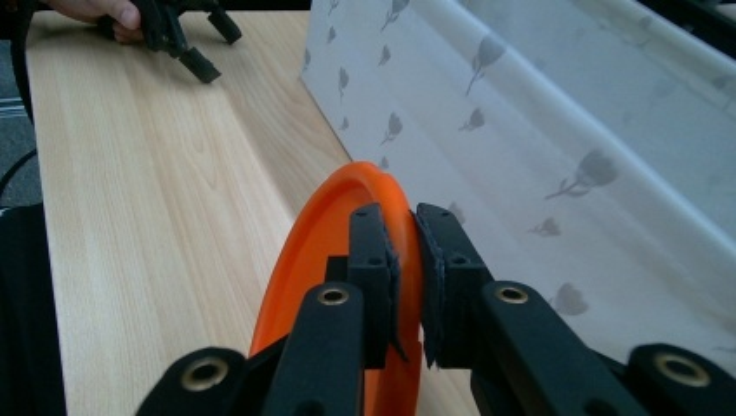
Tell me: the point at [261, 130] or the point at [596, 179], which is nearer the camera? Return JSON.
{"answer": "point at [596, 179]"}
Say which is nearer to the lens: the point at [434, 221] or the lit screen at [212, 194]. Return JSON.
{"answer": null}
